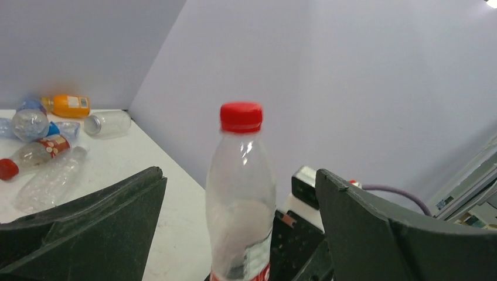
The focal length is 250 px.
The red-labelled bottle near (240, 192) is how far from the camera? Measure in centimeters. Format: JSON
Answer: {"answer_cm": 19.0}
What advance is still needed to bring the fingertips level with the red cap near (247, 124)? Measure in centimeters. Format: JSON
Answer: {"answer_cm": 4.3}
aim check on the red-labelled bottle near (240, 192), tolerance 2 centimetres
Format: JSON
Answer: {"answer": false}
